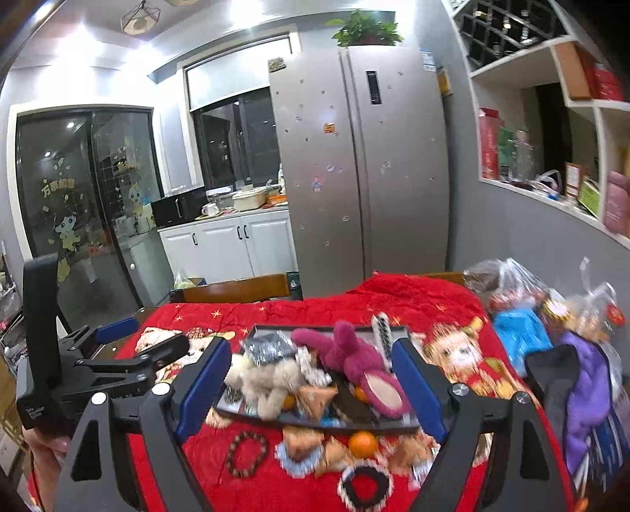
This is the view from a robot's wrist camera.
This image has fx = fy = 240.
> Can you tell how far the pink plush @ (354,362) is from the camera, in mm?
Depth: 315 millimetres.
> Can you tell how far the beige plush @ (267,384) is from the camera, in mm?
Depth: 307 millimetres.
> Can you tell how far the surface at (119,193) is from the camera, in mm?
Depth: 1486 millimetres.
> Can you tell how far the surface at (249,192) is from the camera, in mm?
Depth: 1793 millimetres.
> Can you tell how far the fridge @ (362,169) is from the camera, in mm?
Depth: 1129 millimetres.
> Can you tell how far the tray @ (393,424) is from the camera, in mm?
Depth: 252 millimetres.
